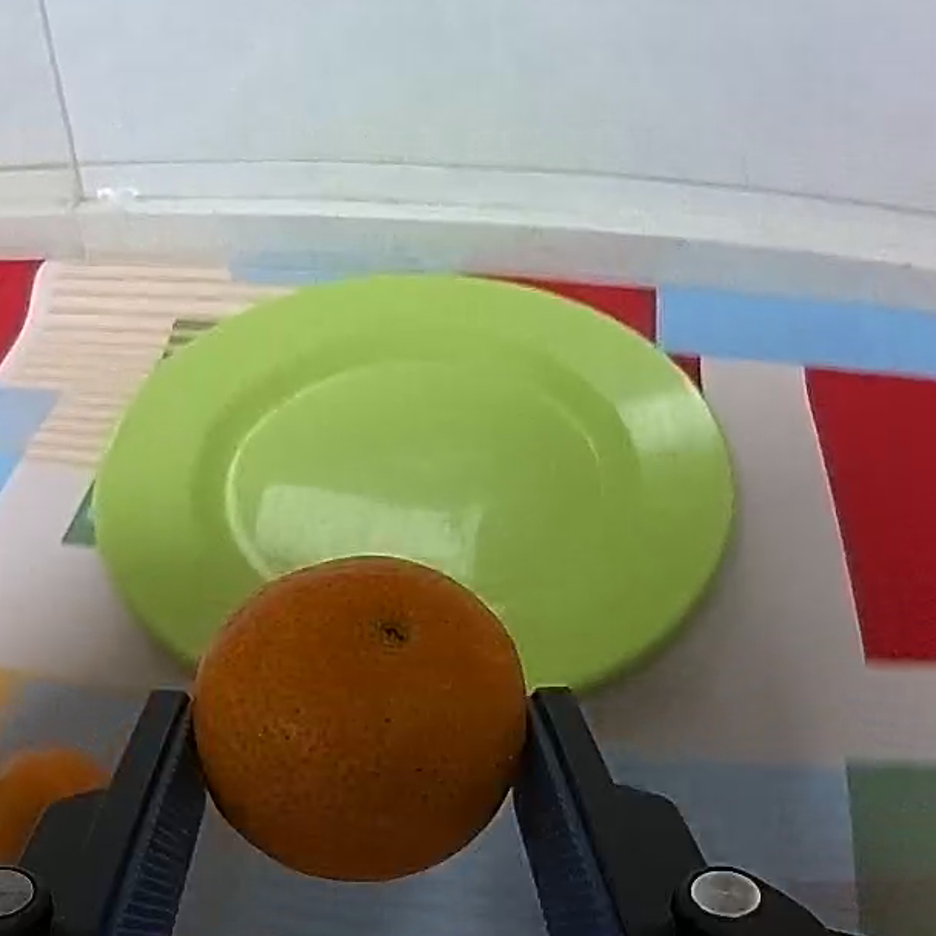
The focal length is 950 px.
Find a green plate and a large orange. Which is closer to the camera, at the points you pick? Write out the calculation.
Green plate: pixel (485, 431), depth: about 34.6 cm
Large orange: pixel (357, 702), depth: about 10.1 cm
Comparison: 10.1 < 34.6
Closer to the camera: large orange
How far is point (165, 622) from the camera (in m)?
0.274
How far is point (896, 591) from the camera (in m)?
0.282
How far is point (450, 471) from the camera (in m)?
0.333
